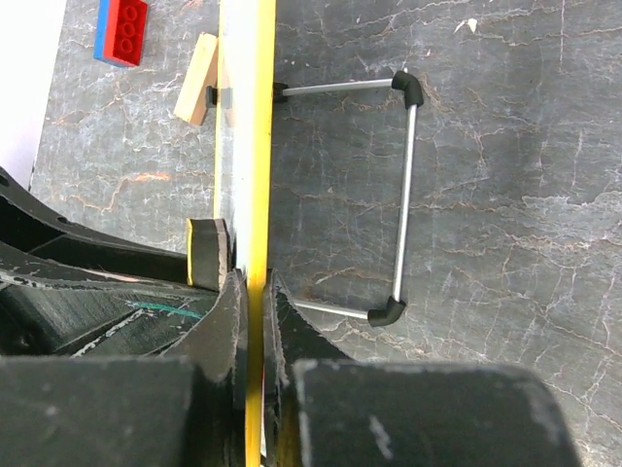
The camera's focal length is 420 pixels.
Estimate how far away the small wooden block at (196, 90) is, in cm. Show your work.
True size ~ 7.3 cm
Endpoints: (186, 121), (215, 36)
Size in the image = sqrt((215 - 186)**2 + (121 - 36)**2) = 90 px
Distance from the camera = focal length * true size / size in the image = 420 * 7.3 / 90 = 34.1 cm
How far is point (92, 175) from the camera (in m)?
0.492
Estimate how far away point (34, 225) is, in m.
0.185
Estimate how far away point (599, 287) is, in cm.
20.2
